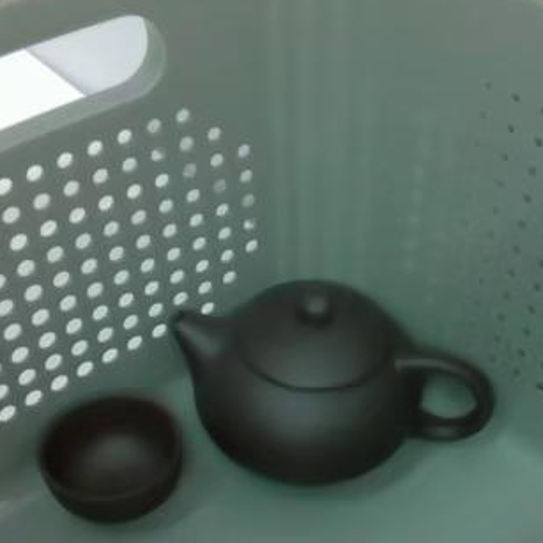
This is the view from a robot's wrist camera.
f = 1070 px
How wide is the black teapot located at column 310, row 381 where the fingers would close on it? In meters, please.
0.085 meters
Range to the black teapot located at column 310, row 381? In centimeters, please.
36.0 centimeters
